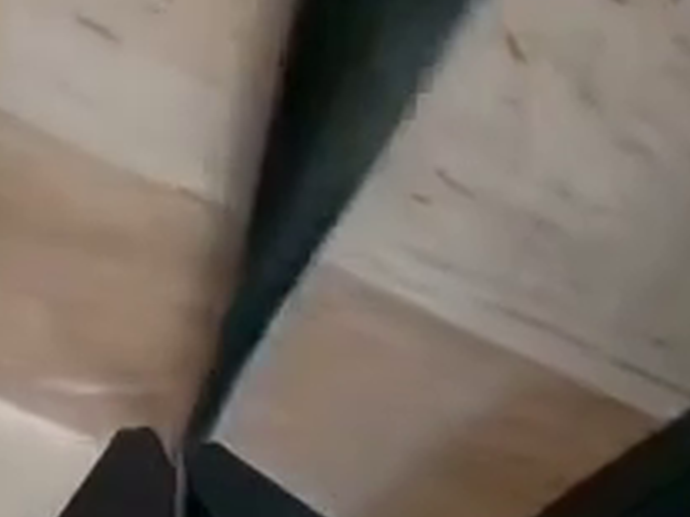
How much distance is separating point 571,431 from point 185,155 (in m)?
0.07

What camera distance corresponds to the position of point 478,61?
0.362ft

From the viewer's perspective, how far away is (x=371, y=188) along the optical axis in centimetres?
12.0

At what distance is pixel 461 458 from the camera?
15.1 centimetres

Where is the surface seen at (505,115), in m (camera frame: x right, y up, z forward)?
(0.015, 0.014, 0.115)

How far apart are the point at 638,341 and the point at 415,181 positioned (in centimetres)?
3.6

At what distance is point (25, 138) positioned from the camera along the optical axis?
11.3 cm

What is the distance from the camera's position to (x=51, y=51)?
0.11 meters

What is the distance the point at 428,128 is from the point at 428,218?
1.2 centimetres

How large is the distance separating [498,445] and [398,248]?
37 mm

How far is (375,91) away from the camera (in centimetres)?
11.1

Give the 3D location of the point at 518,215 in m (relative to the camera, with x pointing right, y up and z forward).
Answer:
(0.018, 0.005, 0.123)

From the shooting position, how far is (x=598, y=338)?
0.448ft

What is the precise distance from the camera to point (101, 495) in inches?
3.37

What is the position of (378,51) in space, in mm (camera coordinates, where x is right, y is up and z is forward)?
(3, 20, 108)

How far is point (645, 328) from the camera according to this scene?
5.34 inches

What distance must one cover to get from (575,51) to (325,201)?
1.12 inches
